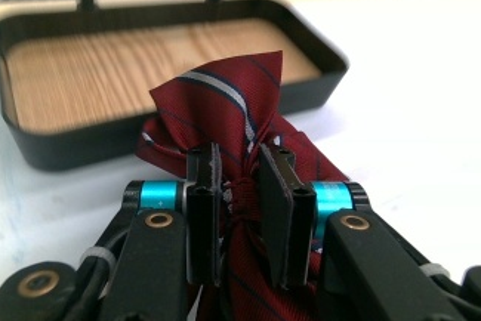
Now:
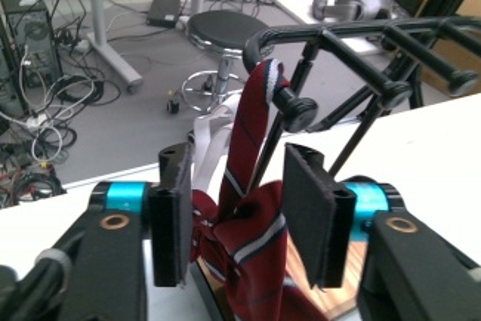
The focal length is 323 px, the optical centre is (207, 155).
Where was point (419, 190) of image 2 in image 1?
[347, 38]
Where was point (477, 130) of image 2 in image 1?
[429, 0]
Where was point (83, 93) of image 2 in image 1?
hidden
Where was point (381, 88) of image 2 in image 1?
moved
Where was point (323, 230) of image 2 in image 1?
on the gripper
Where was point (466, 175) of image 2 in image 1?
[407, 33]
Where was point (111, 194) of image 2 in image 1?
on the gripper
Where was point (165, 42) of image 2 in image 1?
out of view
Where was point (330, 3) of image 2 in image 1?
out of view
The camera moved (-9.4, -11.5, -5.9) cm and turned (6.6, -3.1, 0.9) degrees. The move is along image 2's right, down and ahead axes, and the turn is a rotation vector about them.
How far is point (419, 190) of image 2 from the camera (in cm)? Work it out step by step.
Match in image 1: (347, 38)
Lens distortion: small
With the camera's turn undone = (347, 38) rotated by (-6.6, 3.1, -0.9) degrees = (361, 74)
Parallax in y = 74 - 190 = -116 px
Pixels from centre = 74 - 155 = -81 px
Depth = (focal length × move down - pixels from centre × move ahead) / parallax = (323 × (-11.5) - (-81) × (-5.9)) / (-116) = (-3714.5 - 477.9) / (-116) = -4192.4 / (-116) = 36.1 cm
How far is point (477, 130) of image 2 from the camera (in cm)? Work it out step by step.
Match in image 1: (429, 0)
Lens distortion: small
With the camera's turn undone = (429, 0) rotated by (-6.6, 3.1, -0.9) degrees = (442, 35)
Parallax in y = 35 - 130 = -95 px
Pixels from centre = 35 - 155 = -120 px
Depth = (focal length × move down - pixels from centre × move ahead) / parallax = (323 × (-11.5) - (-120) × (-5.9)) / (-95) = (-3714.5 - 708) / (-95) = -4422.5 / (-95) = 46.6 cm
